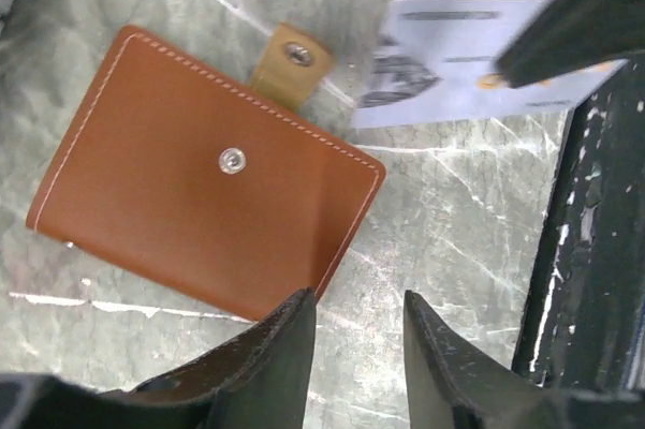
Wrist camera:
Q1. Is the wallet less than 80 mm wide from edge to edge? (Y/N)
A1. N

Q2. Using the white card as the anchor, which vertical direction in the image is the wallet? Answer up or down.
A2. Down

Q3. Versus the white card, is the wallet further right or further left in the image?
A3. Left

